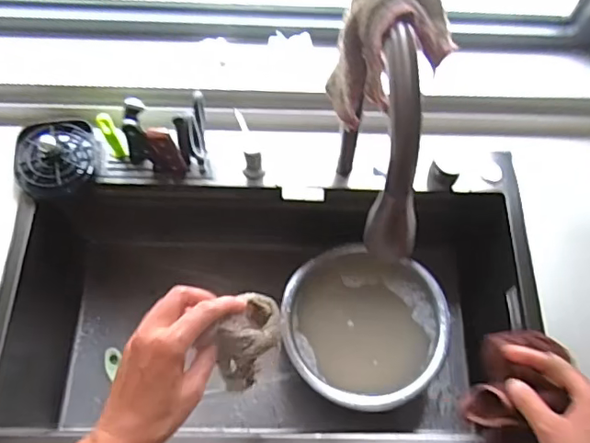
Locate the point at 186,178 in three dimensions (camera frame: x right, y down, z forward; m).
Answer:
(-0.168, -0.066, 0.832)

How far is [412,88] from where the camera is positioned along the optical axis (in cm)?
43.1

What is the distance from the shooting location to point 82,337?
36.00 inches

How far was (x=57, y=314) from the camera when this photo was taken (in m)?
0.949

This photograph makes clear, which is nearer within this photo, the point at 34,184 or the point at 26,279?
the point at 34,184

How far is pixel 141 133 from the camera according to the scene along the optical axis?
729 mm

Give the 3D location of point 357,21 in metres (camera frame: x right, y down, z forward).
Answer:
(0.053, -0.171, 0.461)

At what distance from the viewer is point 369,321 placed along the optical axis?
892 millimetres

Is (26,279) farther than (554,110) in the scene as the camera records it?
Yes

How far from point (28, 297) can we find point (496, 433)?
78.0cm

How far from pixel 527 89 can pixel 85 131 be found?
0.744m

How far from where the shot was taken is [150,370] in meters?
0.424

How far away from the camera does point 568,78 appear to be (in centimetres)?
88.2

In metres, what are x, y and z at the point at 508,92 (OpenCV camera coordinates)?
(0.385, -0.233, 0.961)

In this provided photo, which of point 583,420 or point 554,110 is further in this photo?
point 554,110

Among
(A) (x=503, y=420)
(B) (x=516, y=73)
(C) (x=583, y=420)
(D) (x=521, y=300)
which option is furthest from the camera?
(B) (x=516, y=73)

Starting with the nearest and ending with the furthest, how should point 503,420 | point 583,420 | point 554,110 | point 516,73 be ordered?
point 583,420, point 503,420, point 554,110, point 516,73

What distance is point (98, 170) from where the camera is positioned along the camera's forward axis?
2.700 feet

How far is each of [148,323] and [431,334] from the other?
0.551 metres

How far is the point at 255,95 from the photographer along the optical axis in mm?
805

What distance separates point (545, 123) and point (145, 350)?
2.426 feet

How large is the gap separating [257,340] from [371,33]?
29.0 centimetres

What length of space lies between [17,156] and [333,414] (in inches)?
25.18
